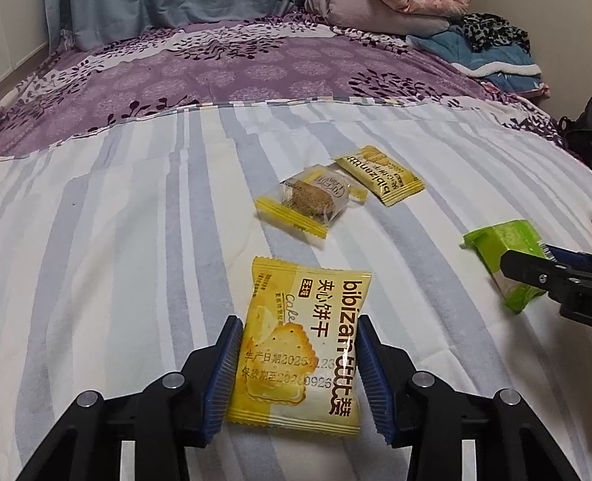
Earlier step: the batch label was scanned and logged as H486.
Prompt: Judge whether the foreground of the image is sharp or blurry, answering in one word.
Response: Sharp

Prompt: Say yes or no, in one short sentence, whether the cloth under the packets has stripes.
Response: Yes, the cloth has stripes.

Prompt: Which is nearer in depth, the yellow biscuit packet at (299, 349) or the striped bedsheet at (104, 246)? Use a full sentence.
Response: For the yellow biscuit packet at (299, 349) versus the striped bedsheet at (104, 246), closer to the camera is the yellow biscuit packet.

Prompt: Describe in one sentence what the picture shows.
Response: Black gripper jaws are positioned around a yellow snack packet on a striped cloth, with other small wrapped packets nearby and patterned bedding behind.

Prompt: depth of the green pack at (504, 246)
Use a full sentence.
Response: The estimated depth of the green pack at (504, 246) from the camera is 17.5 centimeters.

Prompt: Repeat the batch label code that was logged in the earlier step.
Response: Batch label H486

